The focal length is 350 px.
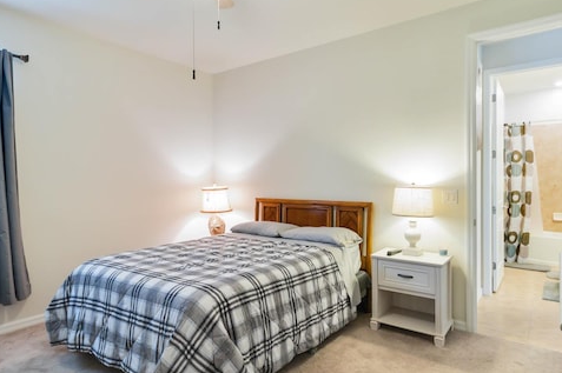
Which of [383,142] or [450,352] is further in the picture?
[383,142]

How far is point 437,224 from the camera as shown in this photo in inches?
119

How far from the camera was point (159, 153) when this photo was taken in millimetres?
4165

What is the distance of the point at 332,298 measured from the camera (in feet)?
8.93

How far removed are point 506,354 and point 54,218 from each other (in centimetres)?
387

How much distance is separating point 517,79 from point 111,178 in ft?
16.6

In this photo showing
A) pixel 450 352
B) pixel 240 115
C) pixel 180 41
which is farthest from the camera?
pixel 240 115

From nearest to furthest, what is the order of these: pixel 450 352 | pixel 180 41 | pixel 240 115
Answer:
pixel 450 352 < pixel 180 41 < pixel 240 115

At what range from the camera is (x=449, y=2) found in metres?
2.82

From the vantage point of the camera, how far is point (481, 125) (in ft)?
11.5

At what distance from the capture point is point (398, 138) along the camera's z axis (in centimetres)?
323

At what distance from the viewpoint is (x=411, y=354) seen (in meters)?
2.47

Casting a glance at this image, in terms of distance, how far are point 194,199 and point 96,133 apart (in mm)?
1423

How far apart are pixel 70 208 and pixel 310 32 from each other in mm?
2835

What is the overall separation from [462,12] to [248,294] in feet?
9.08

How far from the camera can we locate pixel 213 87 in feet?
15.7

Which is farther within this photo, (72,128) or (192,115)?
(192,115)

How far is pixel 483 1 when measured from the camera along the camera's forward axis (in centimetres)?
278

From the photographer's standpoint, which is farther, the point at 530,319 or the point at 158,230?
the point at 158,230

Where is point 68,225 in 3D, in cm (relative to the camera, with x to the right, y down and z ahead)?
(-200, 37, 337)

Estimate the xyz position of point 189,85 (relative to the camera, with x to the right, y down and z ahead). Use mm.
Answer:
(-1151, -1268, 4495)

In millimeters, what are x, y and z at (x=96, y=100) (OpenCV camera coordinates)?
(-1842, -854, 3585)

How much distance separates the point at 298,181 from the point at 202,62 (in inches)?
74.0
